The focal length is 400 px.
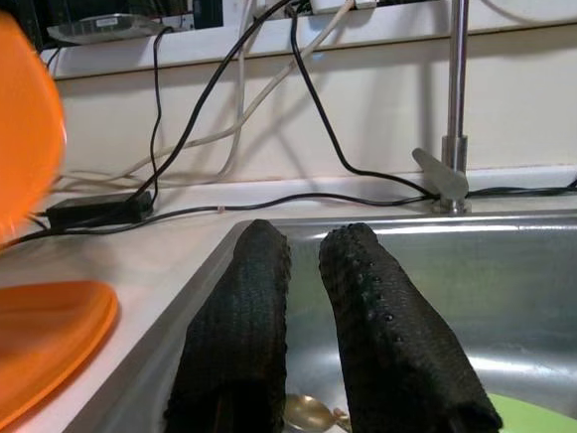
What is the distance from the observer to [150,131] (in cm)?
56.2

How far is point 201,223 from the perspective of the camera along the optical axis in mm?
523

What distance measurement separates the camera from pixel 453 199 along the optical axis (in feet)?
1.47

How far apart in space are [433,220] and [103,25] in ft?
1.50

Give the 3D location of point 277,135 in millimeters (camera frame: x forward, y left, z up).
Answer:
(548, 15, 113)

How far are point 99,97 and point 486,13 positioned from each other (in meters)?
0.51

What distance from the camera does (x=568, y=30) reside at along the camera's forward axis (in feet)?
1.50

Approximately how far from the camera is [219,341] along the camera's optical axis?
0.06 metres

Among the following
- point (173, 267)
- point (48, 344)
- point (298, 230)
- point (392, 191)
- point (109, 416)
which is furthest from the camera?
point (392, 191)

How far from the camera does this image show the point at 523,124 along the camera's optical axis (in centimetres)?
49.8

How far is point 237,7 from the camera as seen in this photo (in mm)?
532

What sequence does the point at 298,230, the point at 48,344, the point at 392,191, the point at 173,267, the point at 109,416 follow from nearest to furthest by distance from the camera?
the point at 109,416 → the point at 48,344 → the point at 173,267 → the point at 298,230 → the point at 392,191

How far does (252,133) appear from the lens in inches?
21.62

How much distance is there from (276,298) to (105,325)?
0.824ft

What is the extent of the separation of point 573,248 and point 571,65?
0.727 feet

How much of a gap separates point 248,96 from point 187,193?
16.8 cm

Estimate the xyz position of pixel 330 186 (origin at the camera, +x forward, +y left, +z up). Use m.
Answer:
(0.551, -0.058, 0.043)

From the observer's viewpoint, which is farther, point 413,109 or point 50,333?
point 413,109

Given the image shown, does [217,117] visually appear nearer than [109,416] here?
No

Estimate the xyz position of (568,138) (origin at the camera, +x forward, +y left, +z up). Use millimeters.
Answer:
(498, -352, 98)

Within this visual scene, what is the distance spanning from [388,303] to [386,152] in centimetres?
49.3

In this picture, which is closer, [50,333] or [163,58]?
[50,333]

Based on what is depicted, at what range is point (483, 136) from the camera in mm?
509
